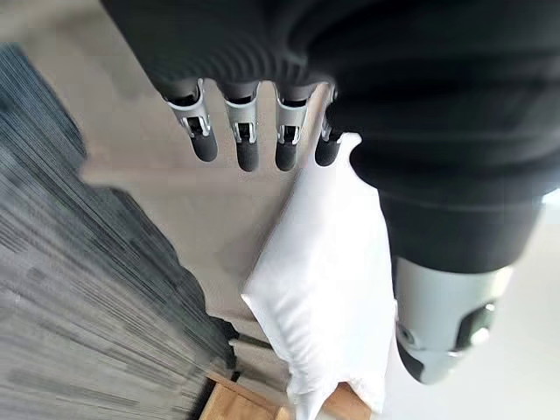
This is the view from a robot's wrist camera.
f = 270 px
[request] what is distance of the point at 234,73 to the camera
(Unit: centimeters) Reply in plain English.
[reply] The depth is 7 centimeters.
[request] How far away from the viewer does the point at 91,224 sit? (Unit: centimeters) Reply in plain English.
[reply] It's about 69 centimeters away.
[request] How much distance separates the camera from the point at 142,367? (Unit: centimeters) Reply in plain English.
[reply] It's 97 centimeters away.
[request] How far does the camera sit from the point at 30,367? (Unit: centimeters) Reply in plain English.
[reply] Looks like 63 centimeters.
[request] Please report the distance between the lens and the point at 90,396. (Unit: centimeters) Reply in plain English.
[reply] Depth: 80 centimeters.
